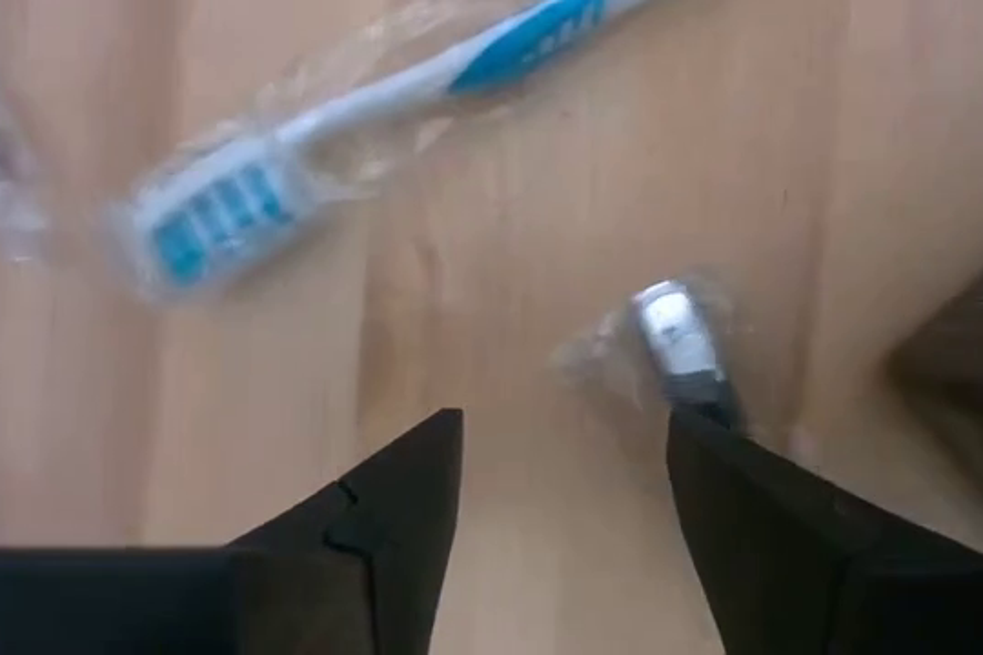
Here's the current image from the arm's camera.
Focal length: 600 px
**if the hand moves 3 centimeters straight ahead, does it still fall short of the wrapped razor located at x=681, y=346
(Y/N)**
N

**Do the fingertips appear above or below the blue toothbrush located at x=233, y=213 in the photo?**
below

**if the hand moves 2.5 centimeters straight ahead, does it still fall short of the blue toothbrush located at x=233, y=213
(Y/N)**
N

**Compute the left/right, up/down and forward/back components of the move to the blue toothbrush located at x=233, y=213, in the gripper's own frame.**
6.4 centimeters to the left / 3.8 centimeters up / 1.4 centimeters forward

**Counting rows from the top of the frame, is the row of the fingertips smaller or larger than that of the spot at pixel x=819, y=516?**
smaller

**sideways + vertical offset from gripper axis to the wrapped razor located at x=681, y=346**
2.3 centimeters to the right / 1.0 centimeters up

